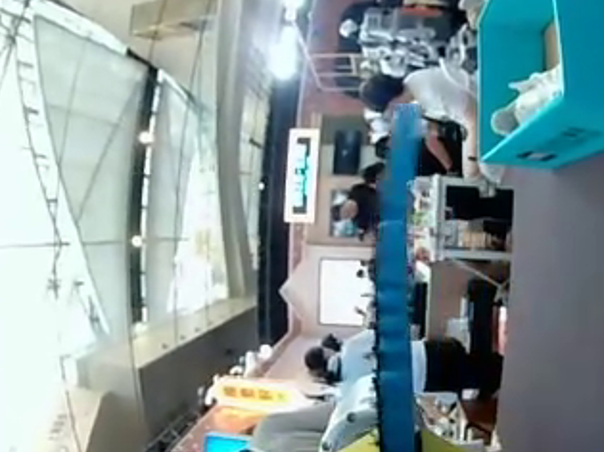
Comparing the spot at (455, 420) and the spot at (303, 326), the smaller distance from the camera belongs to the spot at (455, 420).
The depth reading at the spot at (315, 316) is 6.65 meters.
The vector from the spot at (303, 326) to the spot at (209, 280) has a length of 1.84 meters.
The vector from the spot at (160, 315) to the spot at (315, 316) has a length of 2.58 meters.
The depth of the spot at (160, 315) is 5.84 meters.
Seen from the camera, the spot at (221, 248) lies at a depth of 7.05 meters.
